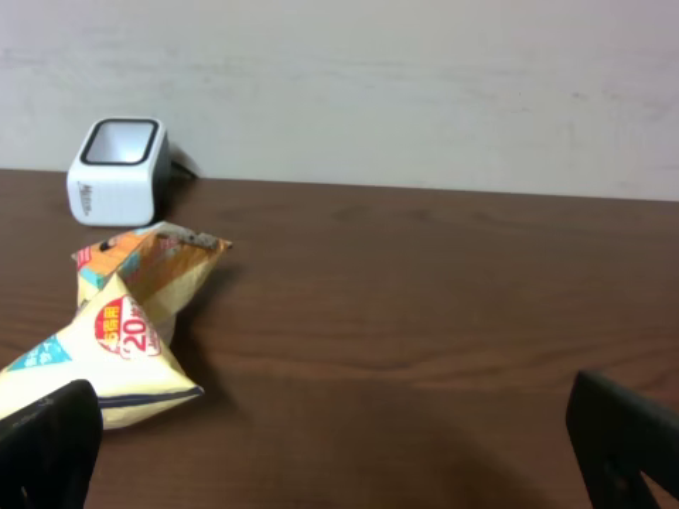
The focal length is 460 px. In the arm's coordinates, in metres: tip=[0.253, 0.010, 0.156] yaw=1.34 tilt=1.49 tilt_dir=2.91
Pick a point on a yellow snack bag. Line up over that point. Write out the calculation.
Yellow snack bag: at (108, 351)
Where the gripper would land: below the picture
Error right in the picture: about -0.108 m
Error up in the picture: about 0.108 m
Picture right, in the arm's axes = (cos(yaw), sin(yaw)) = (cos(1.34), sin(1.34)) = (0.229, 0.973)
Picture up, in the arm's axes = (-sin(yaw), cos(yaw)) = (-0.973, 0.229)
Move = error right * picture right + error up * picture up = -0.108 * (0.229, 0.973) + 0.108 * (-0.973, 0.229) = (-0.130, -0.080) m
Target = tip + move = (0.253, 0.010) + (-0.130, -0.080) = (0.123, -0.070) m
Distance to move = sqrt((-0.130)^2 + (-0.080)^2) = 0.153 m
Lined up before moving (within 0.02 m)? 0.153 >= 0.02, so no
